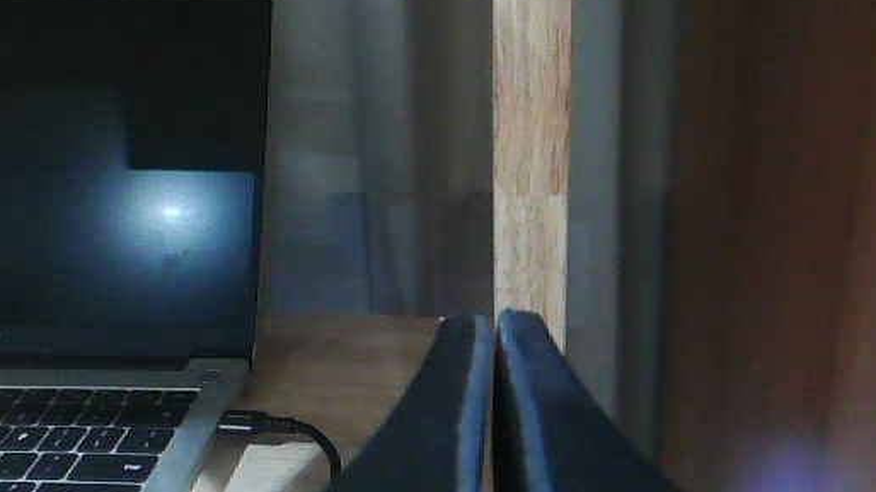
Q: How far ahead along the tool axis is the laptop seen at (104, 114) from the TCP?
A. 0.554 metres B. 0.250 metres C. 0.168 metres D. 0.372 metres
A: D
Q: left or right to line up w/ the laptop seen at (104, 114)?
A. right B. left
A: B
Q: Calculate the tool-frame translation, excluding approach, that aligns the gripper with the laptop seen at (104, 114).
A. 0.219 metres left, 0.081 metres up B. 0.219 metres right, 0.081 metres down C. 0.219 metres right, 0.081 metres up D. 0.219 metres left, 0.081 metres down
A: D
